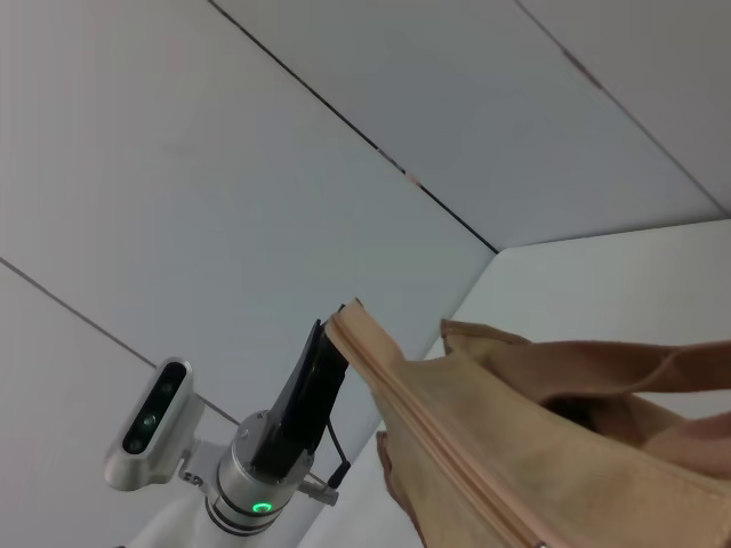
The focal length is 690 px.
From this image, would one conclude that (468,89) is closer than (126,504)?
Yes

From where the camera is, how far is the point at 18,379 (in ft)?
2.616

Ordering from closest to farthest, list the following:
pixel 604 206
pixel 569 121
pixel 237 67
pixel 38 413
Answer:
1. pixel 569 121
2. pixel 604 206
3. pixel 38 413
4. pixel 237 67

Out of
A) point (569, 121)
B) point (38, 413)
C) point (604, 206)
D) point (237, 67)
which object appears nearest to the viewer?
point (569, 121)

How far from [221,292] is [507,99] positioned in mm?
428

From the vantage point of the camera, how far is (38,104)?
812 millimetres

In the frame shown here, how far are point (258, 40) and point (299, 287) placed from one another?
322 millimetres

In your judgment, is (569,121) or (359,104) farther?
(359,104)

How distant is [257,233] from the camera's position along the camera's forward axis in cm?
89.4

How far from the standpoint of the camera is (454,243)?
984 millimetres

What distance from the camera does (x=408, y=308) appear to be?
96.1cm

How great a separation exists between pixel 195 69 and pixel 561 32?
0.497 meters

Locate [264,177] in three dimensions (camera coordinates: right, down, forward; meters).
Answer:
(-0.141, -0.127, 0.898)

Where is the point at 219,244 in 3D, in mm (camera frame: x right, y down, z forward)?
(-194, -39, 877)

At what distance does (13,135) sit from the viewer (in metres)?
0.802

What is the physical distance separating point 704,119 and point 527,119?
18.1 centimetres

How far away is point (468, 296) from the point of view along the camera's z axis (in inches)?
38.17

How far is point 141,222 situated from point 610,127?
0.548 meters

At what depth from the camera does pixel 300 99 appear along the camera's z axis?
0.915 meters

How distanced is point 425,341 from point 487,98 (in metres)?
0.389

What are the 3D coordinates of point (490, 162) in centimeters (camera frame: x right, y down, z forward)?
(13.5, -13.0, 79.8)

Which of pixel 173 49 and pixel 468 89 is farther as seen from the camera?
pixel 173 49

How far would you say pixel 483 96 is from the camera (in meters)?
0.689
